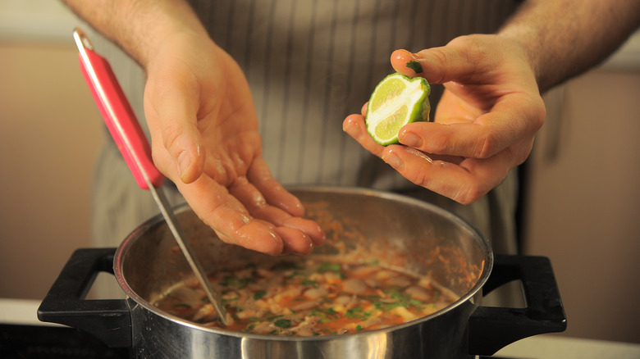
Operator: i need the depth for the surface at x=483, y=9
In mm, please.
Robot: 855 mm.
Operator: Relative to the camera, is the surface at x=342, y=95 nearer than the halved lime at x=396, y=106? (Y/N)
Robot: N.
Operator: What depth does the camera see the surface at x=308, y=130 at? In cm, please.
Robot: 85.7 cm.
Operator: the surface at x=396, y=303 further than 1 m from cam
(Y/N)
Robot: N.
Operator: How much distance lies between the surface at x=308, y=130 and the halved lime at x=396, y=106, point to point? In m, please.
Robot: 0.251 m.
